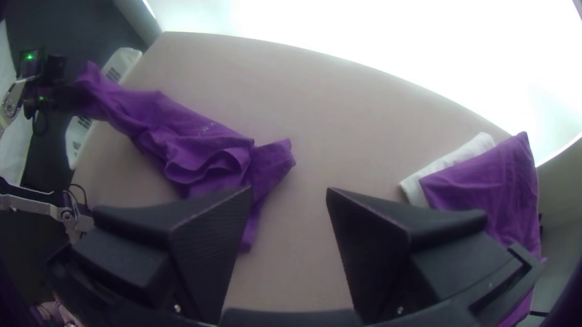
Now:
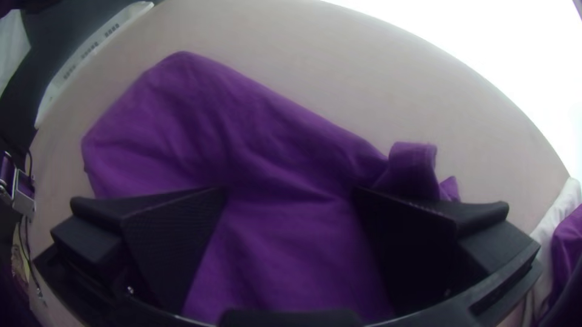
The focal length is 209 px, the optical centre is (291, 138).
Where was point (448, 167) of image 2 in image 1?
[321, 142]
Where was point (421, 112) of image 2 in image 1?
[307, 113]
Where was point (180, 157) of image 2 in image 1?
[196, 159]
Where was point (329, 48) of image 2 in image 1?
[258, 83]
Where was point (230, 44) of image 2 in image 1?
[205, 91]
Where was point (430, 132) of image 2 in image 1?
[311, 124]
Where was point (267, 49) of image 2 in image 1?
[225, 92]
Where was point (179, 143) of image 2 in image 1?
[194, 155]
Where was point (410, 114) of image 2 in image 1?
[299, 116]
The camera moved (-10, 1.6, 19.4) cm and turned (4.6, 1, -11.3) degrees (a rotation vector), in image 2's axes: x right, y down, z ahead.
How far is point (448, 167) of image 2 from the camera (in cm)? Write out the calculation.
Match in image 1: (321, 142)
Lens distortion: too large to triangulate
Depth by eye ~ 14.5 cm
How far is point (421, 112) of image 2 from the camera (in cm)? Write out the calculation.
Match in image 1: (307, 113)
Lens distortion: too large to triangulate
Depth by eye ~ 17.5 cm
